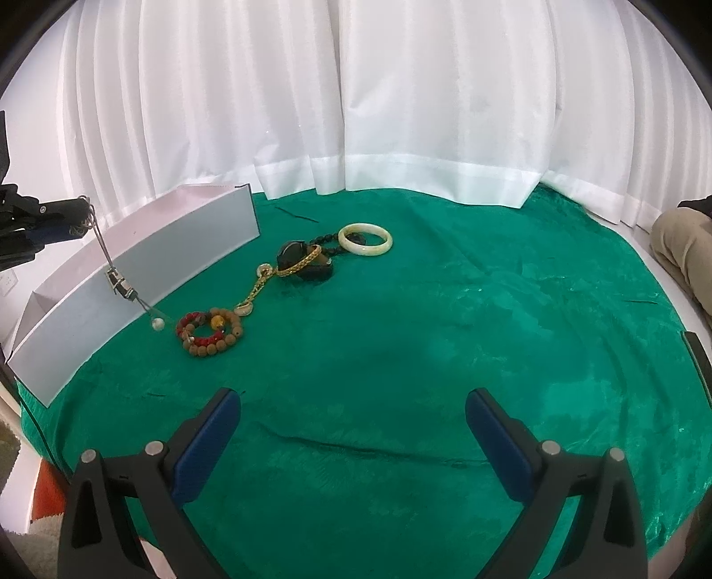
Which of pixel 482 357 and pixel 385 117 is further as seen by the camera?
pixel 385 117

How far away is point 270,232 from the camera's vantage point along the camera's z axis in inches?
18.47

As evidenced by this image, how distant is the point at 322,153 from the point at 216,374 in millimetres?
514

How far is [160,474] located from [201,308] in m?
0.301

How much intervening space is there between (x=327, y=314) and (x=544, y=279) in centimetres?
28.2

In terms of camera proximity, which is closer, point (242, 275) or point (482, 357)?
point (482, 357)

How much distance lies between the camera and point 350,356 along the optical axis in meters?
0.237

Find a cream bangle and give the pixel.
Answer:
(366, 239)

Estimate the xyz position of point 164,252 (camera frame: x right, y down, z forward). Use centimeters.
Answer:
(-27.0, -7.6, 32.0)

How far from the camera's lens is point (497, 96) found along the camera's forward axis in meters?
0.366

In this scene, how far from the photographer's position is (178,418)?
0.190 metres

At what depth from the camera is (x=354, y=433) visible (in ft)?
0.598

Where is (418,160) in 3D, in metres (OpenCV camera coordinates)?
(0.145, -0.322, 0.530)

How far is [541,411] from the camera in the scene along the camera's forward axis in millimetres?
169

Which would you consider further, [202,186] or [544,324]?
[202,186]

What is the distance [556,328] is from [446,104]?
0.466 m

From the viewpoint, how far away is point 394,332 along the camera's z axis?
0.256 metres

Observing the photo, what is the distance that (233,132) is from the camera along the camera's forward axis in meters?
0.570

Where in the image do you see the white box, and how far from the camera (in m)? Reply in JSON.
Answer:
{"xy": [147, 276], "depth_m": 0.307}
